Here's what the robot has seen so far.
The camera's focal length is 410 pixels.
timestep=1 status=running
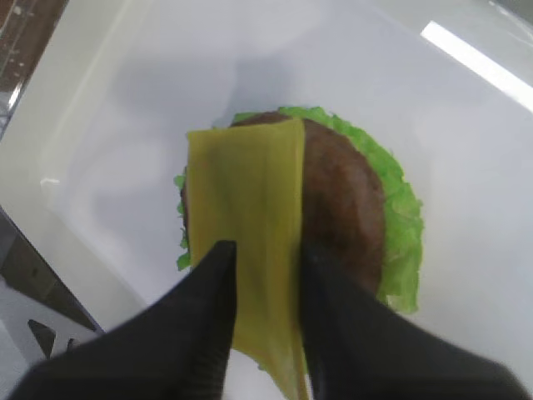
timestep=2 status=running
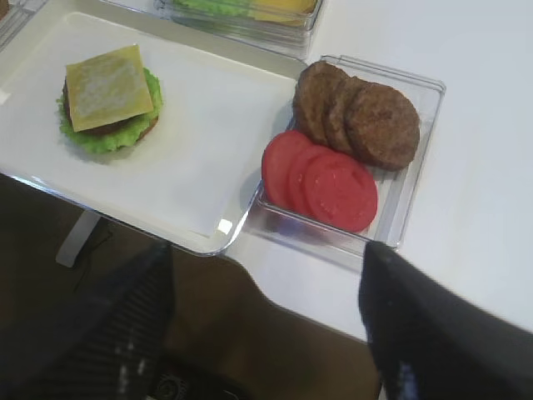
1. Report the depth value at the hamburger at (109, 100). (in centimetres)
about 42.6cm
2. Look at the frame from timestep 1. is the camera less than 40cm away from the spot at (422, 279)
yep
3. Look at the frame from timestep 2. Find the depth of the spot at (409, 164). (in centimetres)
about 42.6cm
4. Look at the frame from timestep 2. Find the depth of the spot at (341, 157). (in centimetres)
about 40.4cm
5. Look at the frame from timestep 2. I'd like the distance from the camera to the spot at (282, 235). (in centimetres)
about 40.4cm
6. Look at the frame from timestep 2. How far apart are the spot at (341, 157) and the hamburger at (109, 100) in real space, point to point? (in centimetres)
about 24.7cm
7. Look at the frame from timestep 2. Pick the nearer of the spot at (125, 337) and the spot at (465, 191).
the spot at (125, 337)
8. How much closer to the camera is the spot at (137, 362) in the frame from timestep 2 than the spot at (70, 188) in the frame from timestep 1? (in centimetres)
16.7cm
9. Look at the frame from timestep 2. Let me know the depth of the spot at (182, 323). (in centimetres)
about 113.7cm
